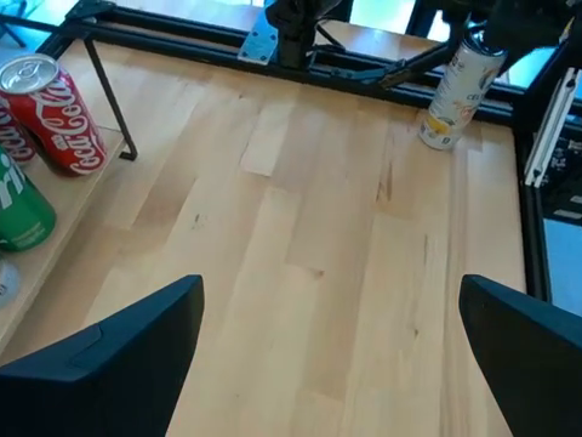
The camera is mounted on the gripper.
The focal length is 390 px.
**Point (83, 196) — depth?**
438 millimetres

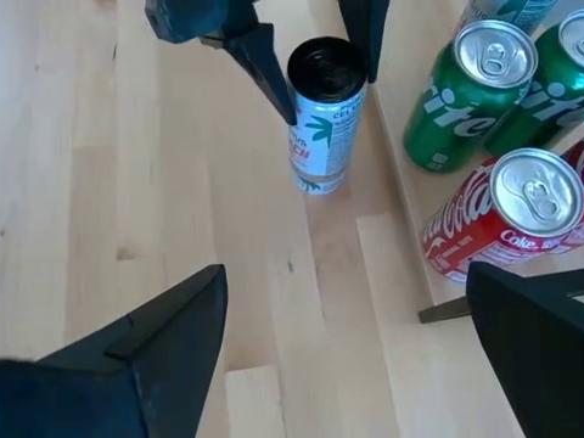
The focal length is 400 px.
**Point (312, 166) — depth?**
335 millimetres

